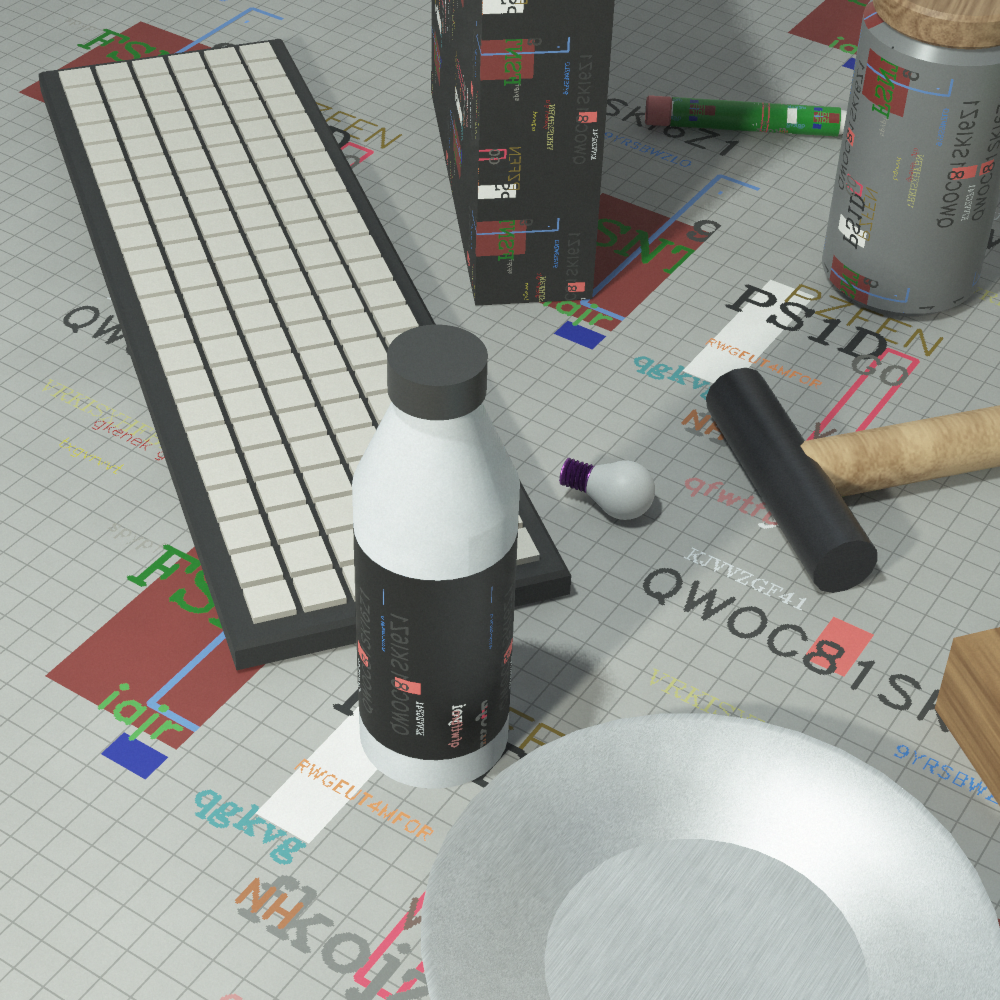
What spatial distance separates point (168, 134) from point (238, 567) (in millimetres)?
313

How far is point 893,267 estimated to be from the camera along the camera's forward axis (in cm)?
85.1

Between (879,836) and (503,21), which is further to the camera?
(503,21)

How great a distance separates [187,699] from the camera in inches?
27.03

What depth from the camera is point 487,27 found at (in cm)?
77.7

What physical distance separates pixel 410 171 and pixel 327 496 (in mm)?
265

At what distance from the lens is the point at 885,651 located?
71.5cm

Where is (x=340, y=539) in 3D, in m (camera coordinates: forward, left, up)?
(0.727, 0.061, -0.015)

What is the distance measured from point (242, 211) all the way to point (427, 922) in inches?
16.30

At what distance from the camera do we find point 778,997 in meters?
0.596

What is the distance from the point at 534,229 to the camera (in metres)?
0.846

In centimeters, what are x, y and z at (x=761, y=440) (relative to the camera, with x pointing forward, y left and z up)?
(76.7, -10.5, 2.4)

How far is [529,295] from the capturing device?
0.870 m

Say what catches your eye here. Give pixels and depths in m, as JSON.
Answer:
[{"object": "bottle", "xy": [435, 567], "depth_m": 0.589}, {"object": "marker", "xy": [744, 116], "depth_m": 0.981}]

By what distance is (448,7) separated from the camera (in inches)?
35.36

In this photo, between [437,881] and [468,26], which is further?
[468,26]

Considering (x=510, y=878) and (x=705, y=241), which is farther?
(x=705, y=241)

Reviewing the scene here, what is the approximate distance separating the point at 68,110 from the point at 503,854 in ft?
1.674
